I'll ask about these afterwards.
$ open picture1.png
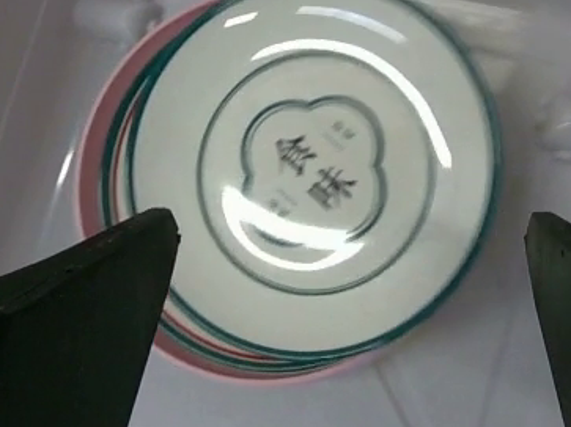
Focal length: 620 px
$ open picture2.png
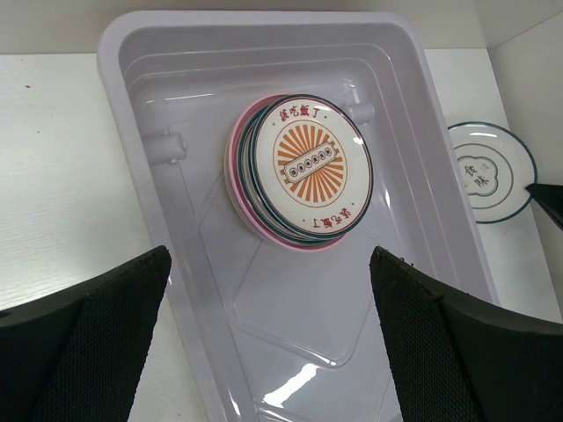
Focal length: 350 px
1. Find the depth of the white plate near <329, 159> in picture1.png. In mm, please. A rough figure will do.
305 mm
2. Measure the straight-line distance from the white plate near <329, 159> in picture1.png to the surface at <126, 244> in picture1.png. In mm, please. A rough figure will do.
188 mm
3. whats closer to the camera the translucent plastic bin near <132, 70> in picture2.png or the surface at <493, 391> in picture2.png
the surface at <493, 391> in picture2.png
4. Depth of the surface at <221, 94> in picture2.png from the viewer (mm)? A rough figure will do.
427 mm
